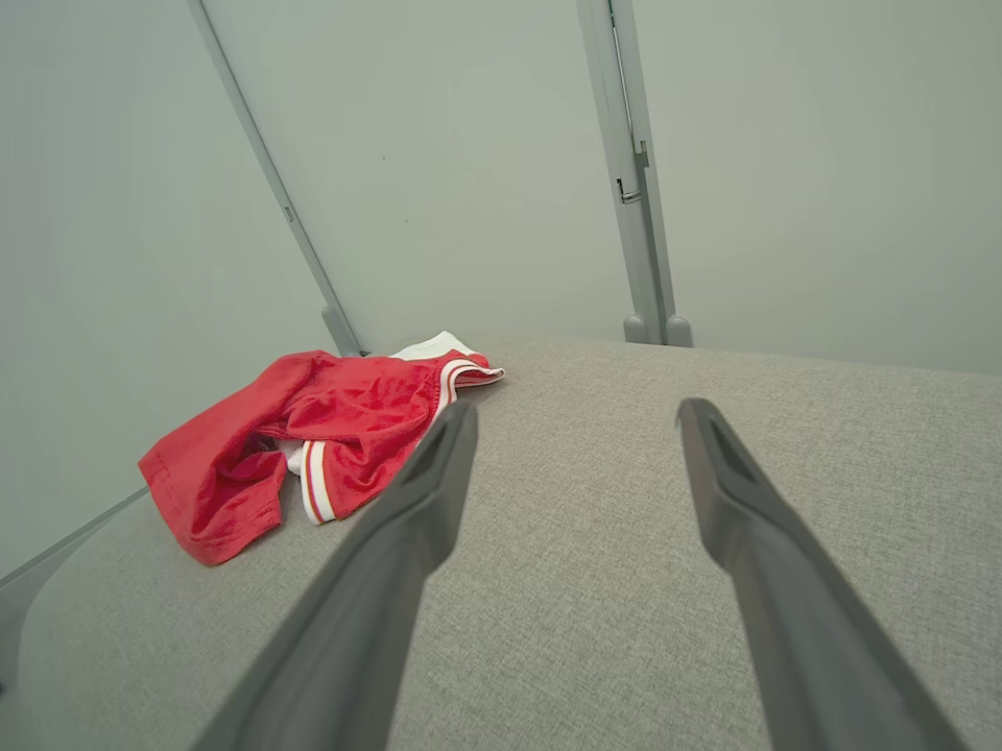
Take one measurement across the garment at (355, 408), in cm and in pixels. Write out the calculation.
Physical size ≈ 29.4 cm
Endpoints: (172, 532), (456, 340)
Size in pixels = √((456 − 172)² + (532 − 340)²) = 343 px
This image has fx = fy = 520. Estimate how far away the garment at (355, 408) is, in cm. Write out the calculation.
Distance = focal length × physical size / size in pixels = 520 × 29.4 / 343 = 44.6 cm
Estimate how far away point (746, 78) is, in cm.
56.0
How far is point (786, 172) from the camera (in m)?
0.587
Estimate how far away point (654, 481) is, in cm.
29.0
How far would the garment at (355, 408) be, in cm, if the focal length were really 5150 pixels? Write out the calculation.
Distance = focal length × physical size / size in pixels = 5150 × 29.4 / 343 = 441.4 cm
